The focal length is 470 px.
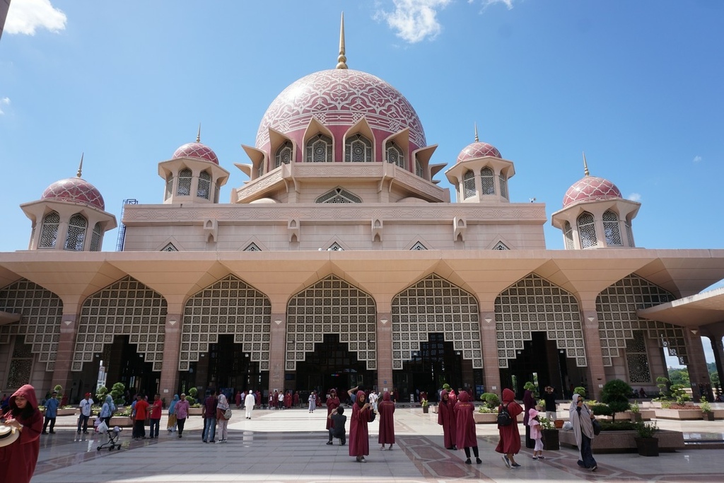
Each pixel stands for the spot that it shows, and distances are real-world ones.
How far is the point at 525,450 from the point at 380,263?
11.2m

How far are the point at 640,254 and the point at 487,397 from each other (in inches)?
389

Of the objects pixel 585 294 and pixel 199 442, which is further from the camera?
pixel 585 294

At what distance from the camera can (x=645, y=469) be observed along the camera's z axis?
22.0ft

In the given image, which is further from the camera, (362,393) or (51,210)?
(51,210)

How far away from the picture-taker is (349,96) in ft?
93.7

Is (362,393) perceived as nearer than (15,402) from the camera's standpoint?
No

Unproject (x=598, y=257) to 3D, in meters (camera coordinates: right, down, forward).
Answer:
(9.69, 0.64, 19.16)

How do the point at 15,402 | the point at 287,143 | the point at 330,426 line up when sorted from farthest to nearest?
the point at 287,143
the point at 330,426
the point at 15,402

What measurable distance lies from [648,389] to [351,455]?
18.8 m

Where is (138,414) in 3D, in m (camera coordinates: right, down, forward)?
(-5.10, 3.96, 10.69)

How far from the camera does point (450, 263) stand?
19297mm

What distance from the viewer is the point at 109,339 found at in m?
19.8

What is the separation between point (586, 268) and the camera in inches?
767

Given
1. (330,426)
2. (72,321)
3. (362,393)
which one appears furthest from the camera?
(72,321)

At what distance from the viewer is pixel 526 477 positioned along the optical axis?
623 centimetres

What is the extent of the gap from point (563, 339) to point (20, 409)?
20159mm

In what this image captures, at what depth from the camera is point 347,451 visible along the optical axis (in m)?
8.60

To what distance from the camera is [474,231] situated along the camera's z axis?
77.4 ft

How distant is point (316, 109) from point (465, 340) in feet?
53.4

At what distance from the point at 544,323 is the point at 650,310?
14.4 feet

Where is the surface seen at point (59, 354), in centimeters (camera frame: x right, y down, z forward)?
(-1233, 460, 1902)

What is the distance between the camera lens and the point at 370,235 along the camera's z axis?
23.0 meters
